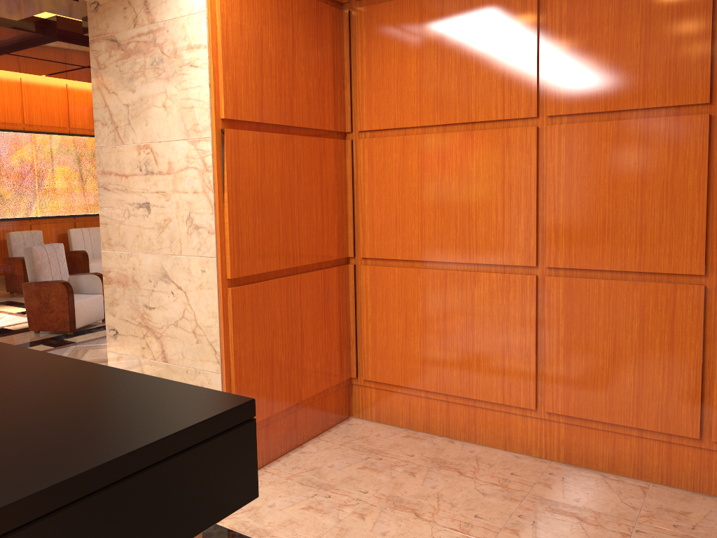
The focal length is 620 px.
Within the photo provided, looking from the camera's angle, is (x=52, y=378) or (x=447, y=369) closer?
(x=52, y=378)

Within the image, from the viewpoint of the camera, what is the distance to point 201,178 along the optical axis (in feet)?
10.2

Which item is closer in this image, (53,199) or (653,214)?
(653,214)

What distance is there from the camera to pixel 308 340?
370 centimetres

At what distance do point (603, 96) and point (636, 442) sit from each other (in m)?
1.77

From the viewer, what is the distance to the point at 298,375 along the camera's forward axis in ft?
11.9

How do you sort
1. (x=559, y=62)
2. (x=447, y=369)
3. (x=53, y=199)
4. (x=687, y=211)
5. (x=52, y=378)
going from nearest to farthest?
(x=52, y=378), (x=687, y=211), (x=559, y=62), (x=447, y=369), (x=53, y=199)

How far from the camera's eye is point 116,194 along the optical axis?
11.5ft

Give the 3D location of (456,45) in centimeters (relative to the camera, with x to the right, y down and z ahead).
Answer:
(55, -112, 350)

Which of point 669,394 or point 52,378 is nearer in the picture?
point 52,378

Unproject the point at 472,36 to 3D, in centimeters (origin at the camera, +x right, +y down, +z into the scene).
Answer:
(64, -115, 345)

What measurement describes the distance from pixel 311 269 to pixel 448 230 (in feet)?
2.79

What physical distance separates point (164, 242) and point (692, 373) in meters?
2.74

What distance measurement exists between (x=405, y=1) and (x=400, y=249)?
147 cm

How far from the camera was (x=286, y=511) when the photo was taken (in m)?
2.97

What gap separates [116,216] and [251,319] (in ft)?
3.31

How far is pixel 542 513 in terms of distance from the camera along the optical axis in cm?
291

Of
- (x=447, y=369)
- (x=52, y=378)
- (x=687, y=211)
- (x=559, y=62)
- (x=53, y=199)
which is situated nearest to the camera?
(x=52, y=378)

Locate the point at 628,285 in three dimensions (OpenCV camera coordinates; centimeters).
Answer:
(136, 21, 312)

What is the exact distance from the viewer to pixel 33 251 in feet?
22.5

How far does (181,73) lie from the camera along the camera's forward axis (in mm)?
3136

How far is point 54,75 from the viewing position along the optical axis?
914cm

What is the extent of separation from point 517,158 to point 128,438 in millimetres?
2794
